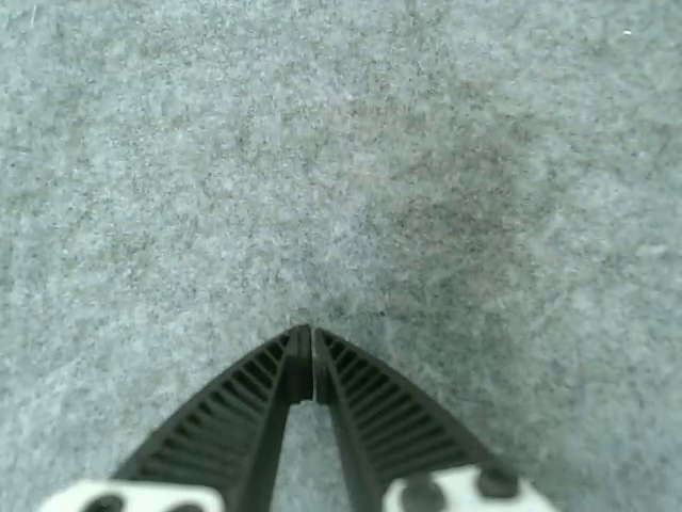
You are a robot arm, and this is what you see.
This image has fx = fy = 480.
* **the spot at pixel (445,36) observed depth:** 0.19 metres
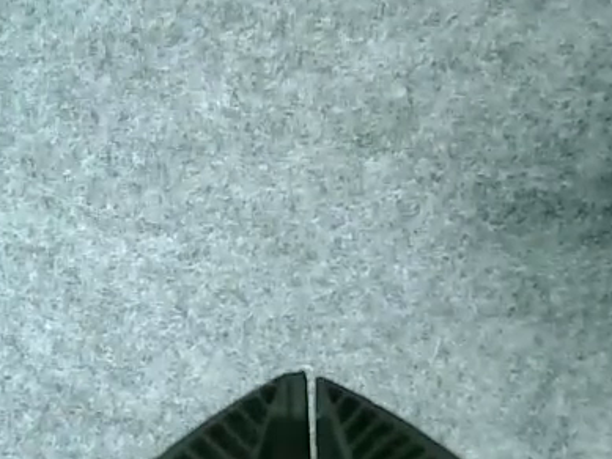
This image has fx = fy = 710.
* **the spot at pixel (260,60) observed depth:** 0.20 metres
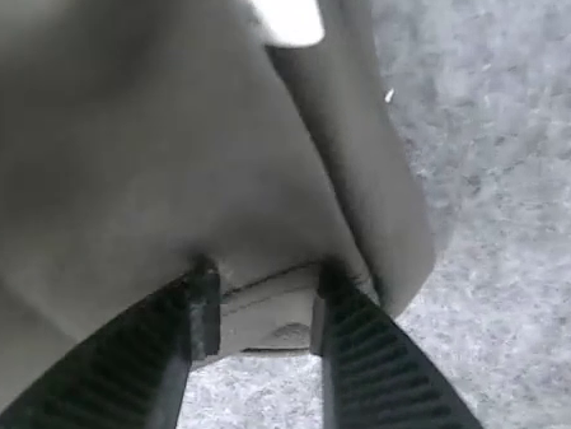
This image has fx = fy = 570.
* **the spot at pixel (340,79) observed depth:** 0.11 metres
